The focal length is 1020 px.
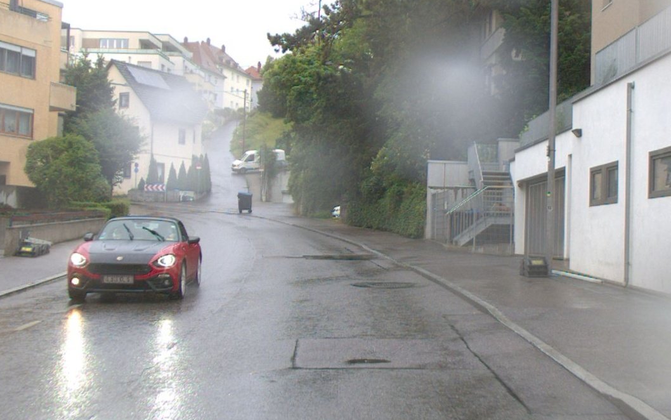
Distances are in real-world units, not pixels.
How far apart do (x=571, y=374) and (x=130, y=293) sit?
28.7 feet

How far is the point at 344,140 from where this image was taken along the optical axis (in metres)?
49.8

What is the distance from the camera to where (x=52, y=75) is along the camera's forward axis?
5712cm

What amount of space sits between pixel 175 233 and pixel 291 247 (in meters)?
17.7

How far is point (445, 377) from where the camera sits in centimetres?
907

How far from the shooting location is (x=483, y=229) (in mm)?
33151

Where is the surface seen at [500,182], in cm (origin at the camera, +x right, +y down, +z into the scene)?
(617, -98, 3811)

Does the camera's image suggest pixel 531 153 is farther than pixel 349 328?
Yes

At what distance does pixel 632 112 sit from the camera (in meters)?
17.2

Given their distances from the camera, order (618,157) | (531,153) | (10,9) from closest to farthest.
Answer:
(618,157)
(531,153)
(10,9)

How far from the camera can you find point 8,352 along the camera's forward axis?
1067 centimetres

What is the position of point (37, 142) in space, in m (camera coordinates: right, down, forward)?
(-14.53, -3.16, 51.37)

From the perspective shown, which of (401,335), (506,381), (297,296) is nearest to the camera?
(506,381)

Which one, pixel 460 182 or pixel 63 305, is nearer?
pixel 63 305

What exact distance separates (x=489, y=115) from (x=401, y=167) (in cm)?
549

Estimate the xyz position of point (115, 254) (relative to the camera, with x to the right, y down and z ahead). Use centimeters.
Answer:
(-338, 65, 1614)

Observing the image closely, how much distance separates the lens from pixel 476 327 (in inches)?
506

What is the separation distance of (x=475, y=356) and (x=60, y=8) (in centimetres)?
5152

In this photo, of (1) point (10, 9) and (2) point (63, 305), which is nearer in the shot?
(2) point (63, 305)

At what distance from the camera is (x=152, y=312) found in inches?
631

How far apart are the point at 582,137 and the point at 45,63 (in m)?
37.0

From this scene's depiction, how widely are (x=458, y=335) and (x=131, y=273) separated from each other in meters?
6.25

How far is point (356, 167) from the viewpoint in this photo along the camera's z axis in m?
49.1
